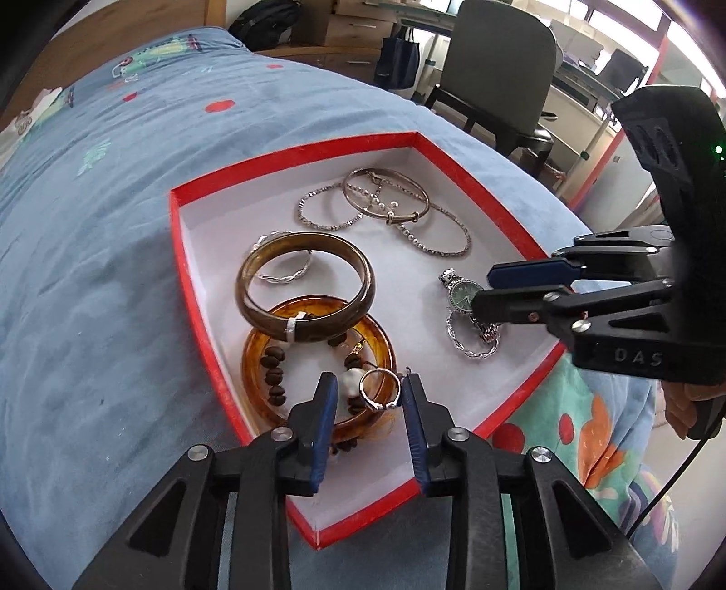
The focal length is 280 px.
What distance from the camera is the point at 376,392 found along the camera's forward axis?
0.425 feet

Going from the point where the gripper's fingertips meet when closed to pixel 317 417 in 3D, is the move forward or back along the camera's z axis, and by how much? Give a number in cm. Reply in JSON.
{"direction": "back", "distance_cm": 4.6}

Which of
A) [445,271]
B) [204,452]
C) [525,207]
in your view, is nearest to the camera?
[204,452]

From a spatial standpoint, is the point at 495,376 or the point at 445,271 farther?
the point at 445,271

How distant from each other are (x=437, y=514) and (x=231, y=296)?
0.16 meters

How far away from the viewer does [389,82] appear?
118.9 centimetres

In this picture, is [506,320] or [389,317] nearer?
[506,320]

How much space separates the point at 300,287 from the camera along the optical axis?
159 millimetres

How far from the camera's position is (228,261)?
0.515ft

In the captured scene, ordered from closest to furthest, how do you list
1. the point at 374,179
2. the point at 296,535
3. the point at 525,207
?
the point at 296,535 → the point at 374,179 → the point at 525,207

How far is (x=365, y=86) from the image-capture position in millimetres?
391

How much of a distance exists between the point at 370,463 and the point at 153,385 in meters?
0.12

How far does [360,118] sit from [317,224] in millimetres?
191

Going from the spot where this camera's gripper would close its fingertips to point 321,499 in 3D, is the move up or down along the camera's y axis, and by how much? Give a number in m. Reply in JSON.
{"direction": "down", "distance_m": 0.053}

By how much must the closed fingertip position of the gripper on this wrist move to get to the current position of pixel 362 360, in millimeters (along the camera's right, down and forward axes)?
(-3, -9, 10)

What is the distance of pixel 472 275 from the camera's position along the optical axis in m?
0.19

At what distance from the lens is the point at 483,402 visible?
14.6 centimetres

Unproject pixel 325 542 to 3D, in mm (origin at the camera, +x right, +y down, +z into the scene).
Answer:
(-16, 86, 75)

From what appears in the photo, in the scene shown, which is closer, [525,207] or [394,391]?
[394,391]

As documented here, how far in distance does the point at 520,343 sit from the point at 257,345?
16.3 centimetres

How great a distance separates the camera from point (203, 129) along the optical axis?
230mm

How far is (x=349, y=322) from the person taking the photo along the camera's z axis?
130 mm

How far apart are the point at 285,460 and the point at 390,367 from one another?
0.08 meters

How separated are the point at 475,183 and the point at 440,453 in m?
0.19

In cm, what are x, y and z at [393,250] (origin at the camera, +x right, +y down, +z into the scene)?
(1.6, -4.0, 18.5)

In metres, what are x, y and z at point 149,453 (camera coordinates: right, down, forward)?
(-0.107, 0.071, 0.091)

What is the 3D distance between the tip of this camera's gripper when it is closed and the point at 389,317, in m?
0.04
